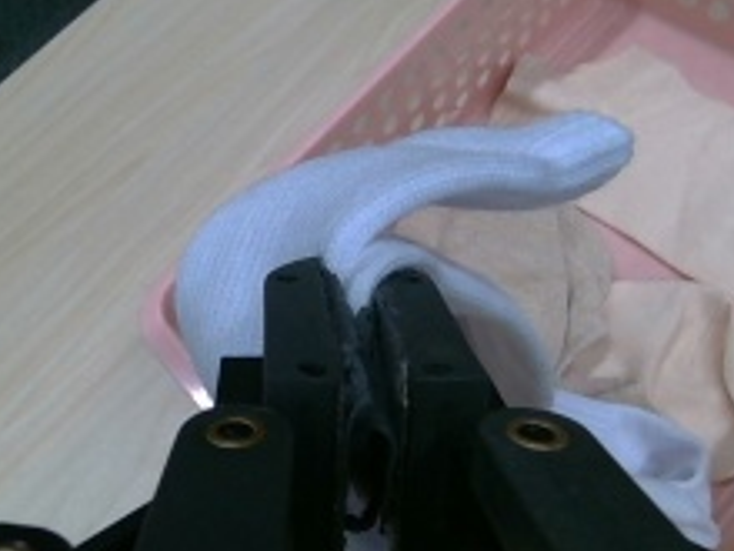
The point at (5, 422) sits 32.8 cm from the camera.
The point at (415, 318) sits 9.4 cm from the camera.
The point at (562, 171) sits 13.0 cm from the camera.
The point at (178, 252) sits 35.6 cm from the camera.
